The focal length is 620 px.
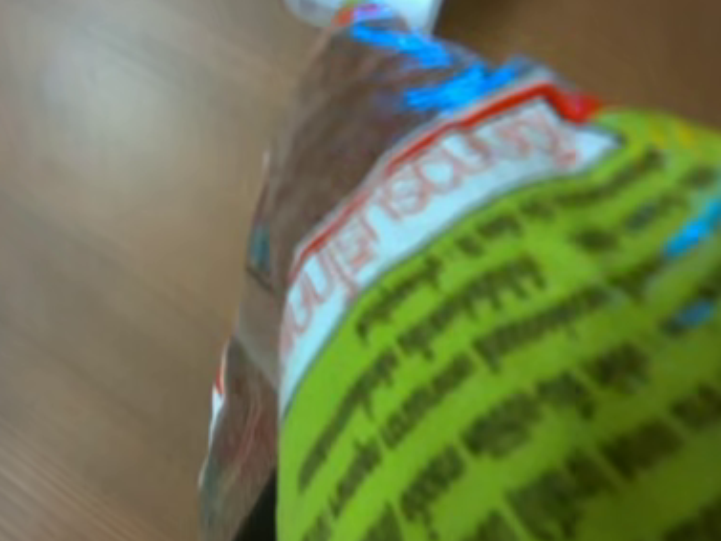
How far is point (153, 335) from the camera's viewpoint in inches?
14.34

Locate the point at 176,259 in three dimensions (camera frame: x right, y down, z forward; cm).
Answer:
(-11.0, -0.7, 36.5)

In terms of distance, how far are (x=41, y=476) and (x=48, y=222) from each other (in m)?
0.154

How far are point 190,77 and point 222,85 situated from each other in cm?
2.1

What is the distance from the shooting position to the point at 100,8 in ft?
1.215

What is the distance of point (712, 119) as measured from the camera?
0.354 meters

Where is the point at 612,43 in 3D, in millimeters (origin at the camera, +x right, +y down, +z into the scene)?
(144, -131, 358)

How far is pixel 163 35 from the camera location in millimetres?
368

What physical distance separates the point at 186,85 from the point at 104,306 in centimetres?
14.3

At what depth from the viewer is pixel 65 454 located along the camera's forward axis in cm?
36.5

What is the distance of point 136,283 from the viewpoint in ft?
1.199

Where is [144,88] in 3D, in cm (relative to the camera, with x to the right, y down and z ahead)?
(-13.2, -11.1, 36.8)

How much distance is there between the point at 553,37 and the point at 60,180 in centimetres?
30.7

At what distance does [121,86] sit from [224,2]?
3.21 inches

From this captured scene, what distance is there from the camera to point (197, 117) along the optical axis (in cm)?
36.6

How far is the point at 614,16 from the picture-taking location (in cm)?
35.8

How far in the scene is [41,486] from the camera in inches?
14.39

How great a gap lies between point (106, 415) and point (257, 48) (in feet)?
0.781
